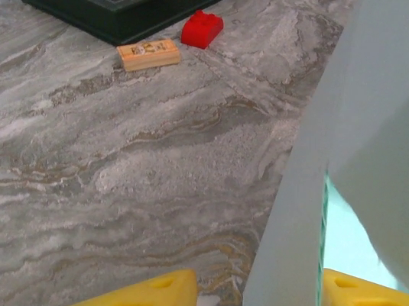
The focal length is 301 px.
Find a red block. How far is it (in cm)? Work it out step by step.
Location: (203, 28)
Opposite edges: (189, 20), (213, 39)
Span in pixels = sqrt((213 - 189)^2 + (39 - 20)^2) = 31 px
Real span: about 3.6 cm
Distance = focal length * real span / span in pixels = 301 * 3.6 / 31 = 35.0 cm
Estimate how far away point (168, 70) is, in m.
0.325
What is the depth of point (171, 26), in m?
0.384
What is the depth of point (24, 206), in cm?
20.7
